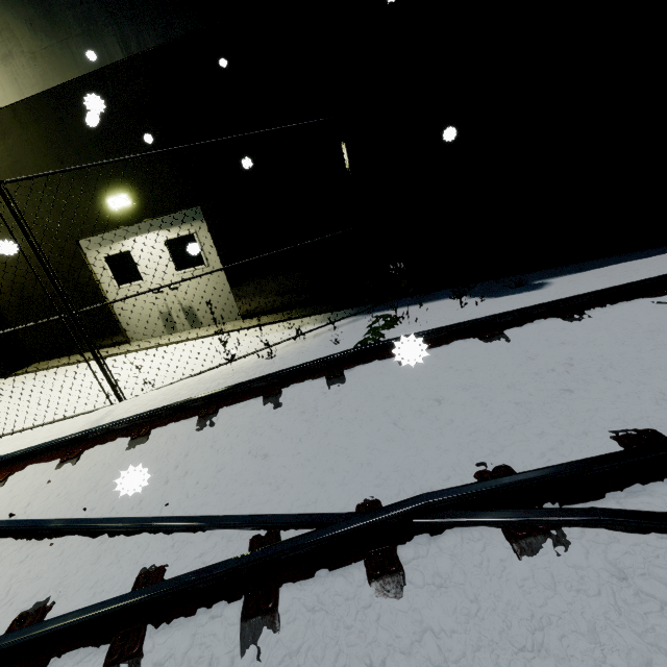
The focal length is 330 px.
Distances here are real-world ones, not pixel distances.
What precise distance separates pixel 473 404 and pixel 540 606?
4.59 ft

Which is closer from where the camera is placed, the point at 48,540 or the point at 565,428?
the point at 565,428

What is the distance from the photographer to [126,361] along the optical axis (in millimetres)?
7066

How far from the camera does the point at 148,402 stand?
4.33 meters

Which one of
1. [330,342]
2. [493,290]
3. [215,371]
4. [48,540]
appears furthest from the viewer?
[493,290]

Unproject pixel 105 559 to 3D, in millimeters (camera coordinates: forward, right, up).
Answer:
(2197, -1500, -1487)

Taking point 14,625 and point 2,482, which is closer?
point 14,625

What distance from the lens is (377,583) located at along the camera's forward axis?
163 centimetres

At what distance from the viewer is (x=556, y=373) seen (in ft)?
9.15

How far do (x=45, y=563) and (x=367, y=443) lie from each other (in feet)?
7.77

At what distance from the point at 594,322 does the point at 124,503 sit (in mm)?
4624

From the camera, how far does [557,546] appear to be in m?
1.60

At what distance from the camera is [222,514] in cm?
228

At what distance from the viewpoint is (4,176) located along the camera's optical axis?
22.2 feet

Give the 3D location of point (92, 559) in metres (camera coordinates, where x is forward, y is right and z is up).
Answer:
(2.21, -1.60, -1.50)

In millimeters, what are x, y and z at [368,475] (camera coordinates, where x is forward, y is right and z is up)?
(2254, 236, -961)

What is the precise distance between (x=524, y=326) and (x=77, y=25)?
843cm

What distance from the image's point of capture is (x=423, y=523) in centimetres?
179

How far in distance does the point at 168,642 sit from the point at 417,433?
1857 millimetres

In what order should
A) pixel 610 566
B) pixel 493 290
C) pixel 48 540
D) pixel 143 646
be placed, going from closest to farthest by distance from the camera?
pixel 610 566
pixel 143 646
pixel 48 540
pixel 493 290

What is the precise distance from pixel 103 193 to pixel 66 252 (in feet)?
5.67

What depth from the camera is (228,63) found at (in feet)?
18.4

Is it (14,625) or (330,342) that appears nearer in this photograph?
(14,625)
